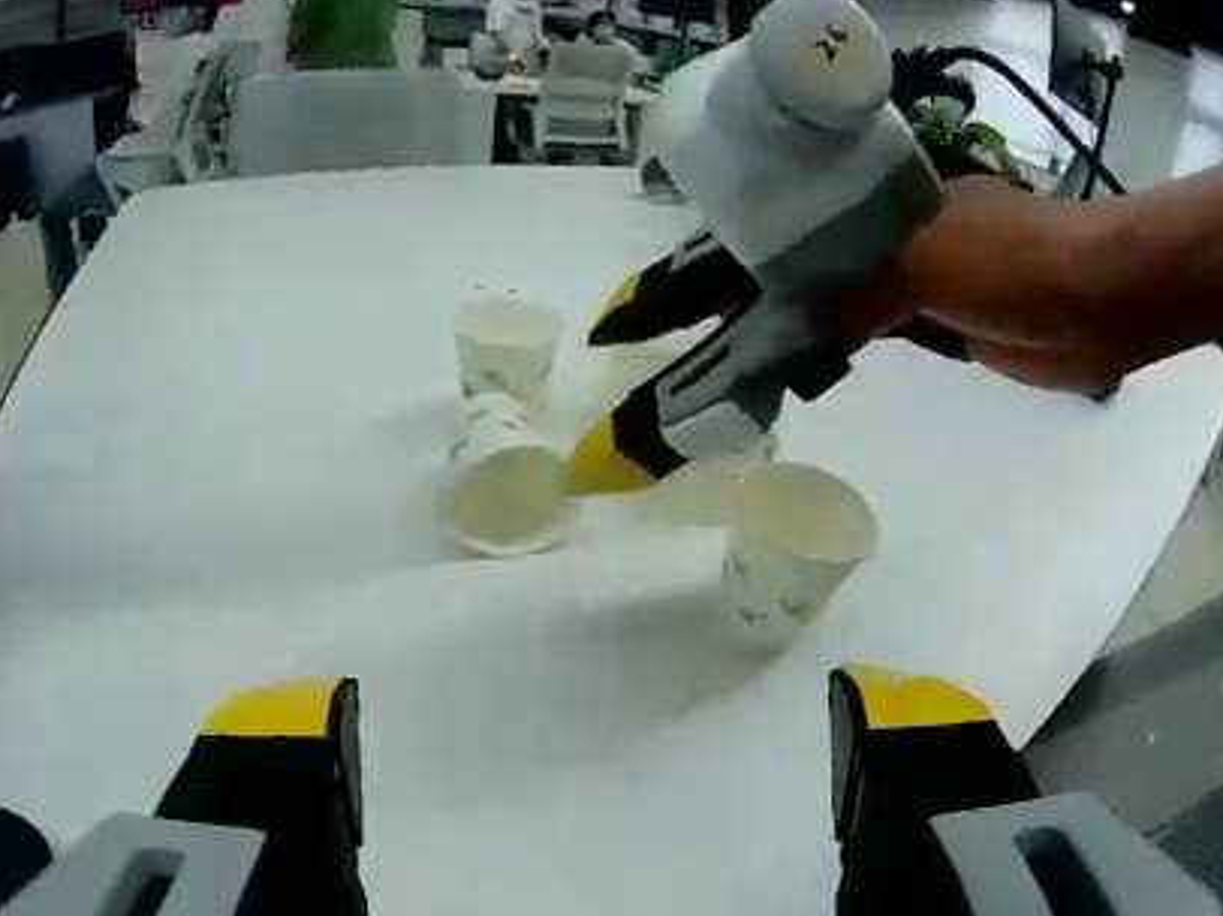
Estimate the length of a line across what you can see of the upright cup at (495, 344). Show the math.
Real size: about 6.9 cm
Opposite edges: (456, 333), (555, 361)
Size in pixels = sqrt((555 - 456)^2 + (361 - 333)^2) = 103 px
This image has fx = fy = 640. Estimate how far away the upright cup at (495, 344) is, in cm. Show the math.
Depth = focal length * real size / size in pixels = 640 * 6.9 / 103 = 42.9 cm
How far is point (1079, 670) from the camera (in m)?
0.30
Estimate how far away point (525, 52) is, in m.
3.19
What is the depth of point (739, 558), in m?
0.30
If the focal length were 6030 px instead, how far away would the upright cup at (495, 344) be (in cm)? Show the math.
Depth = focal length * real size / size in pixels = 6030 * 6.9 / 103 = 404.0 cm
